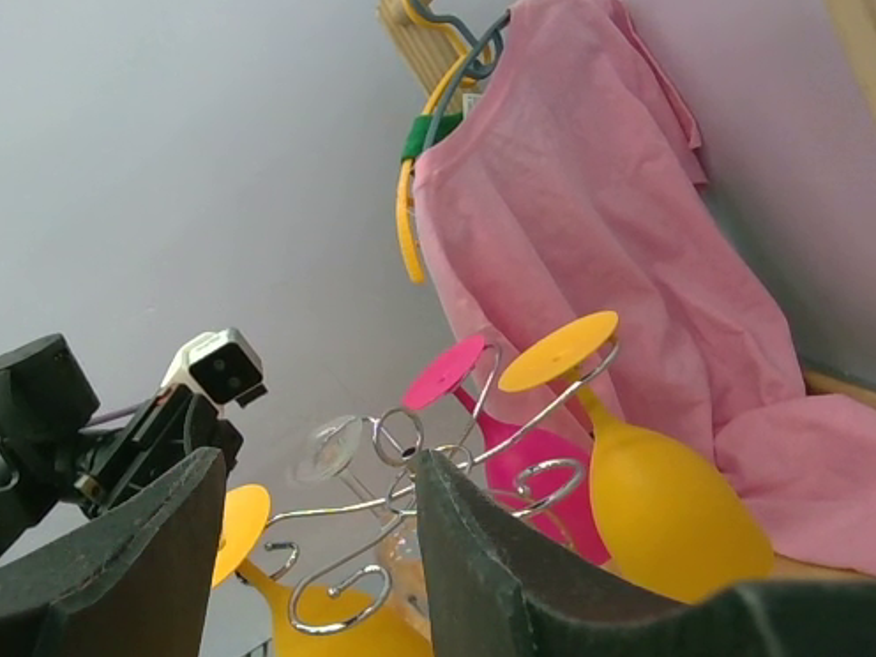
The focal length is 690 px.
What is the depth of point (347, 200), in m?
0.82
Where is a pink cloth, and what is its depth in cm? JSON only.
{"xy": [558, 205], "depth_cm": 62.2}
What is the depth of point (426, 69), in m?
0.67
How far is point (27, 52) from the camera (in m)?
0.75
